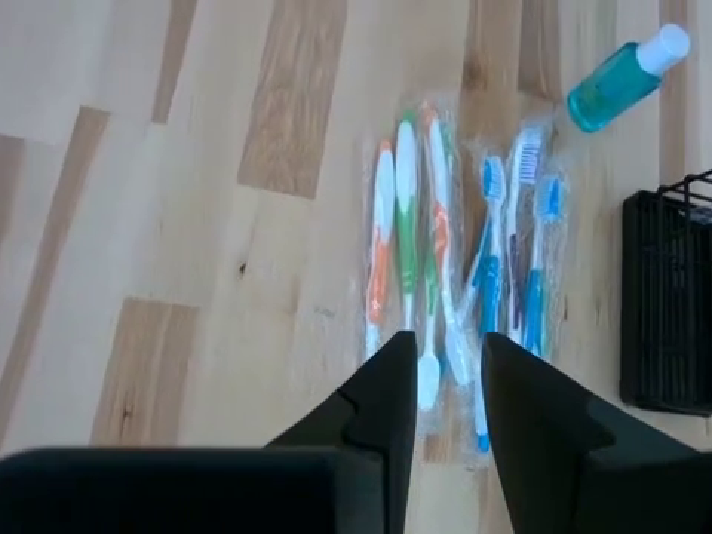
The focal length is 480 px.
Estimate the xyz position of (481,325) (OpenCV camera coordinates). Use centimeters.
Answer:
(7.8, 3.6, 29.3)

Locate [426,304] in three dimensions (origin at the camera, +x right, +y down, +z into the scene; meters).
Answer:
(0.044, 0.023, 0.297)

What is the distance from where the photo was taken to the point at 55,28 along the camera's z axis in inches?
11.16

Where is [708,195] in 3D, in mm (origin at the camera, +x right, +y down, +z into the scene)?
(288, -59, 365)

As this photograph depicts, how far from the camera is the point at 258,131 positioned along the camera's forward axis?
298 mm

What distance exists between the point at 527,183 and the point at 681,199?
0.156 meters

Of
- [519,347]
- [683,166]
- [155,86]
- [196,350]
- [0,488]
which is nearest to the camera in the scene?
[0,488]

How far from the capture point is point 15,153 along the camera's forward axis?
0.268m

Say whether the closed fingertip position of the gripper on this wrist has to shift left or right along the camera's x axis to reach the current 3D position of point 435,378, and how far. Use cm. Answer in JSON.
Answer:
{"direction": "right", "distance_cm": 2.7}

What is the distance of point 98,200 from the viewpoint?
10.71 inches

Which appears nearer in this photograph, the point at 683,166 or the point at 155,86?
the point at 155,86

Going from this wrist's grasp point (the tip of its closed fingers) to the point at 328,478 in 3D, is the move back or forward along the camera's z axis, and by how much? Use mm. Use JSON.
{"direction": "back", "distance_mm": 72}

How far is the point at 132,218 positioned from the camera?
0.899 feet

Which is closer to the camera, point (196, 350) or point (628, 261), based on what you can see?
point (196, 350)

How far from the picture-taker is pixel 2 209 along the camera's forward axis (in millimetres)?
262

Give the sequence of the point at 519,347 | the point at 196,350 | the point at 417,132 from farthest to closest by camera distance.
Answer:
1. the point at 417,132
2. the point at 196,350
3. the point at 519,347

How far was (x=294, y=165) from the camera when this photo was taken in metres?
0.298

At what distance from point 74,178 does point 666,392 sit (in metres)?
0.384

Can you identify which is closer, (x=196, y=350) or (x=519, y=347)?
(x=519, y=347)

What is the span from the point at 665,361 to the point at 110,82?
1.277 feet

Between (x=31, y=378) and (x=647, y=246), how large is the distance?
382 millimetres

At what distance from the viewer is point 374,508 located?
0.051m

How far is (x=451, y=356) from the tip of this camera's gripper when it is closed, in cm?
19.0

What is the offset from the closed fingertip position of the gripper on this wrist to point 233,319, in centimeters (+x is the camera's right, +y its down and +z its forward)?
(-8.8, 1.0, 16.8)

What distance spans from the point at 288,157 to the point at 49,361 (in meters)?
0.165

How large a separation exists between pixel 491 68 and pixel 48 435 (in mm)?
348

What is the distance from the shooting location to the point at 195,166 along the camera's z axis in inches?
11.25
